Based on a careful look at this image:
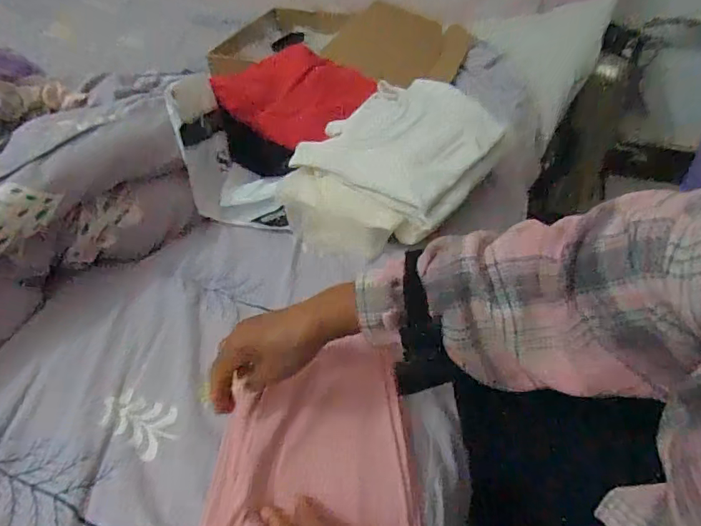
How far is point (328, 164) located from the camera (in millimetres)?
721

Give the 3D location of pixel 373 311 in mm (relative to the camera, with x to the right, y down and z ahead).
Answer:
(20, 41, 404)

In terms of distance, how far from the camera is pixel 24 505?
467 millimetres

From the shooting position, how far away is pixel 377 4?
1343 mm

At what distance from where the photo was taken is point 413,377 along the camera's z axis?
445mm

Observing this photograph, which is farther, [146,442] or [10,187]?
[10,187]

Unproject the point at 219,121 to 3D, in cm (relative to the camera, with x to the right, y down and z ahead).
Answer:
(-22.9, -24.9, 83.8)

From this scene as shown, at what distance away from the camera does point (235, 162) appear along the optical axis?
0.874m

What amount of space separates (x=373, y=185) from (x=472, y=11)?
989mm

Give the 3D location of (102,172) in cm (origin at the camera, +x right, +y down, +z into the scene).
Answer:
(-33.9, -12.4, 65.6)

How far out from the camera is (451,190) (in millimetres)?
674

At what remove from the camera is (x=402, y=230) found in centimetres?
67.6

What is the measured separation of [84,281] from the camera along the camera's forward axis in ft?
2.167

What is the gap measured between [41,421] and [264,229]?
1.253 ft

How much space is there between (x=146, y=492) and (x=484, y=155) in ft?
2.011

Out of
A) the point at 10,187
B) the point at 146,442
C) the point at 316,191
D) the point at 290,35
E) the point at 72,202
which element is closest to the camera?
the point at 146,442

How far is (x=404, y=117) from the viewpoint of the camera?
2.541 feet

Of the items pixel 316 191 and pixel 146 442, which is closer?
pixel 146 442

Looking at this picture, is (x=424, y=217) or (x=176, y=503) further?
(x=424, y=217)

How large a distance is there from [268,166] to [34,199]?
0.418 m

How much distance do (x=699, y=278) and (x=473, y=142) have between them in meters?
0.510

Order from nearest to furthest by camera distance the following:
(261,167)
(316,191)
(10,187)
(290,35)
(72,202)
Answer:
(10,187) < (72,202) < (316,191) < (261,167) < (290,35)

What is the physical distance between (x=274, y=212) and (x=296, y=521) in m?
0.464
